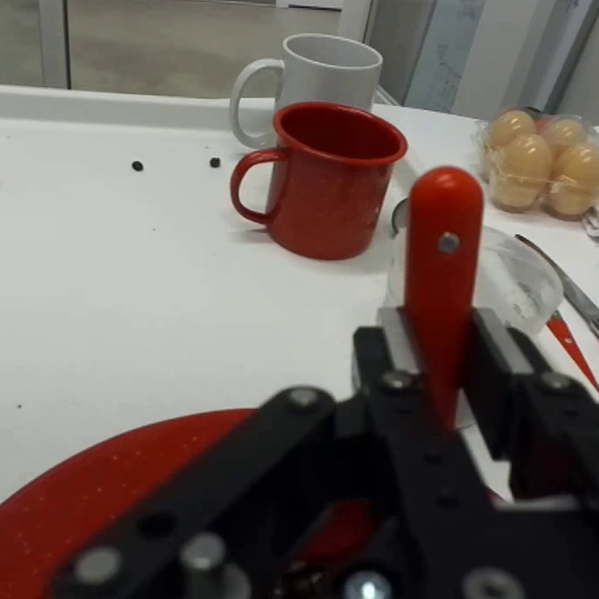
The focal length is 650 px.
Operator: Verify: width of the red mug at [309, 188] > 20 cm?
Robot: No
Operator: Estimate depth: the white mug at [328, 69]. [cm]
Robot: 47.6 cm, roughly.
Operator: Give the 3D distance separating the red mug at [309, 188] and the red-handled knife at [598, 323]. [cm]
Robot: I get 20.8 cm.
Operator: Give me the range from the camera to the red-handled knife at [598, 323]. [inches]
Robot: 16.6 in from the camera.
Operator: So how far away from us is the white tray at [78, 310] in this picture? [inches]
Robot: About 14.2 in.
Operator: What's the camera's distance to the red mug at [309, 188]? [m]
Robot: 0.405 m.
